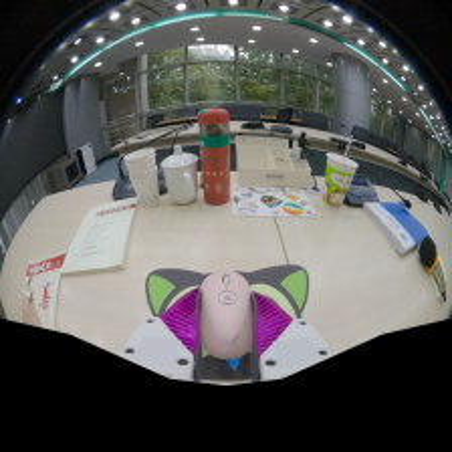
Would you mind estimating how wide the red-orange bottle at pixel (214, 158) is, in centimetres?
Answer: 6.0 cm
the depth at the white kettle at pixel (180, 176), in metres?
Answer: 0.367 m
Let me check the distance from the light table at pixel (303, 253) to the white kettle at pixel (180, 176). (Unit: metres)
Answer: 0.295 m
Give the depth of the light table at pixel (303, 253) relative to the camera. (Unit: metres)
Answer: 0.297 m
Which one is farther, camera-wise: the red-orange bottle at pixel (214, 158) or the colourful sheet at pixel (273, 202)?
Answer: the colourful sheet
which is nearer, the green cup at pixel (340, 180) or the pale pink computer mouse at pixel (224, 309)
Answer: the pale pink computer mouse
